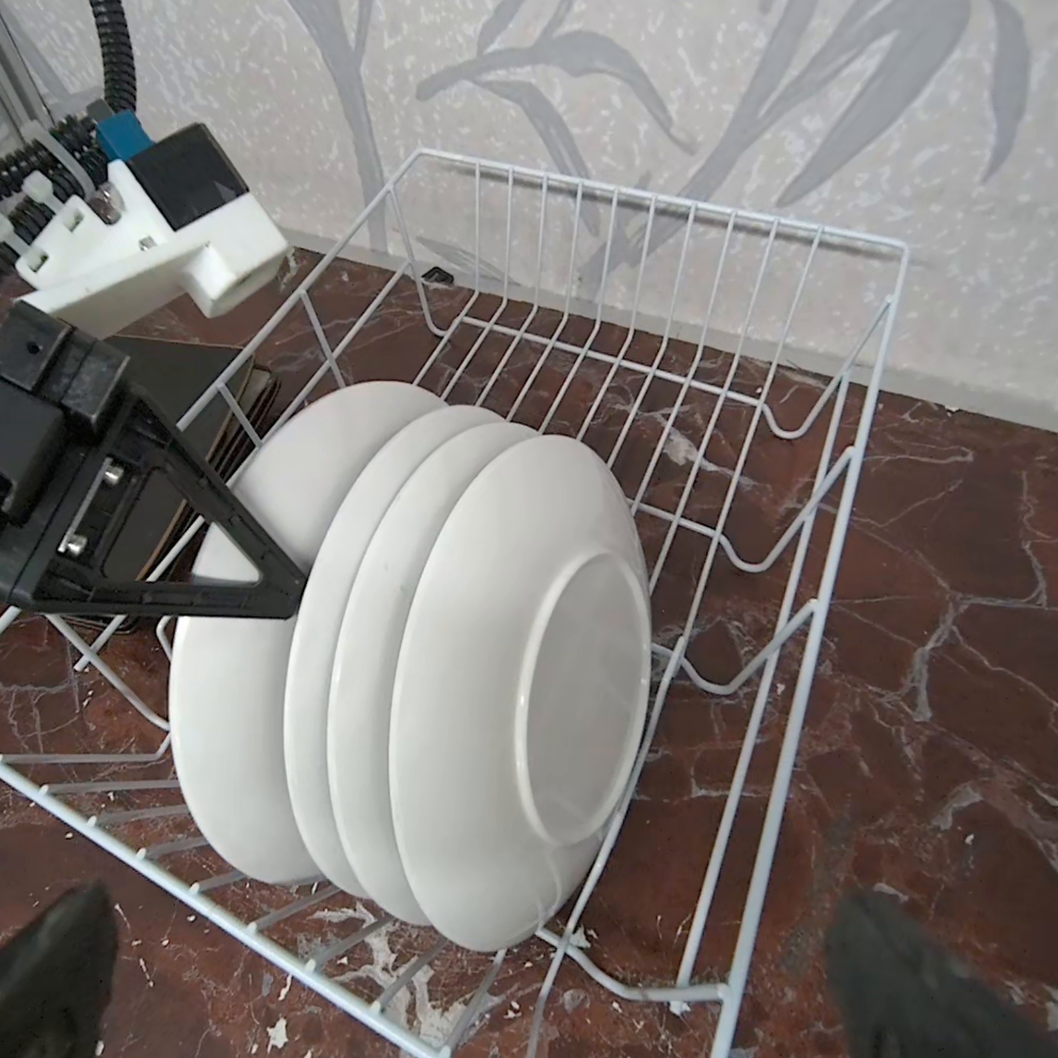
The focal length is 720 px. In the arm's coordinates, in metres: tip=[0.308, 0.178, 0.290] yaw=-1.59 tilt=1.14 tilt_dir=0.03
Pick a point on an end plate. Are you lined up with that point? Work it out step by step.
End plate: at (228, 749)
Where the gripper would land if lowered straight down: (515, 1055)
Error right in the image ≈ -0.089 m
Error up in the image ≈ 0.074 m
Image right, in the arm's axes = (cos(yaw), sin(yaw)) = (cos(-1.59), sin(-1.59)) = (-0.019, -1.000)
Image up, in the arm's axes = (-sin(yaw), cos(yaw)) = (1.000, -0.019)
Move = error right × image right + error up × image up = -0.089 × (-0.019, -1.000) + 0.074 × (1.000, -0.019) = (0.076, 0.088) m
Target = tip + move = (0.308, 0.178) + (0.076, 0.088) = (0.384, 0.266) m
Distance to move = √(0.076² + 0.088²) = 0.116 m
Lined up (within 0.02 m)? 0.116 ≥ 0.02, so no
